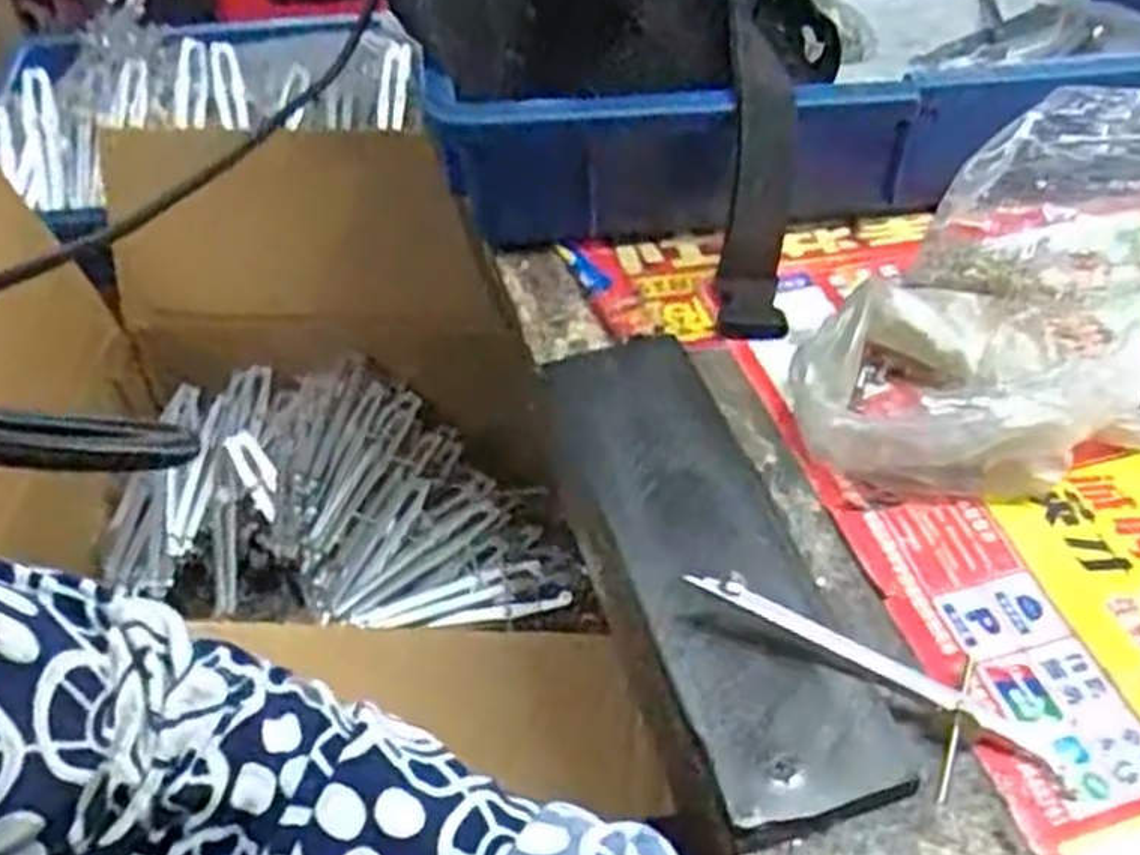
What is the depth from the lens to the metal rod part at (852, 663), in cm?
33.7
